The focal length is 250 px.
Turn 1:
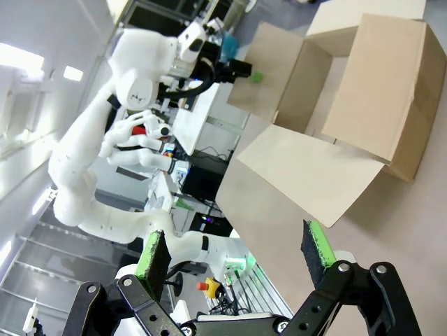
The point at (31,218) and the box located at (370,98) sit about 4.324 meters from each other.
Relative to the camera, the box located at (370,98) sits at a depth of 0.331 meters.
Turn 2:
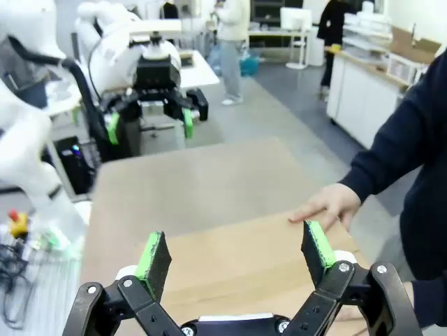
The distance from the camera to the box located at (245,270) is 0.359 meters.
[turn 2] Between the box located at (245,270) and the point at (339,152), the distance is 2.104 meters.
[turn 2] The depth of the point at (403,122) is 0.397 meters.
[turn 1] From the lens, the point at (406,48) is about 0.286 meters away.
